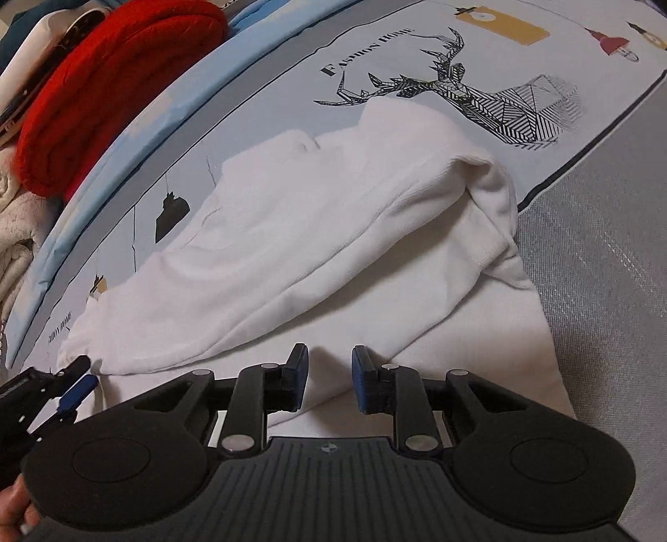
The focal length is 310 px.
Along the camera's viewing axis, the spot at (140, 134) is 43 cm out.
The spot at (234, 144) is at a depth of 31 cm.
The picture puts the spot at (243, 395) at a depth of 8 cm.
Relative to the camera, the spot at (133, 255) sits at a depth of 32 cm.
The estimated distance from the spot at (243, 395) to the spot at (140, 134) is 55 cm.
